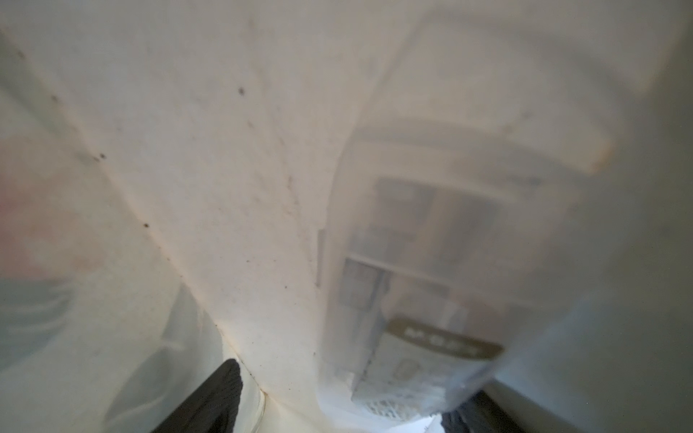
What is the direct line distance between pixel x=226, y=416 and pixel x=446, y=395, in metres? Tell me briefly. Looks like 0.071 m.
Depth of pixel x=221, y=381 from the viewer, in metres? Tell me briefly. Somewhere near 0.079 m.
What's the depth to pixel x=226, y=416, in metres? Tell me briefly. Approximately 0.082 m.
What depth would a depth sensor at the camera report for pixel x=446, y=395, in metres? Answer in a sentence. Its depth is about 0.068 m.
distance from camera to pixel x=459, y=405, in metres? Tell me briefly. Approximately 0.076 m.
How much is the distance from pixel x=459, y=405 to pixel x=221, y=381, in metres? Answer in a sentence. That's roughly 0.076 m.
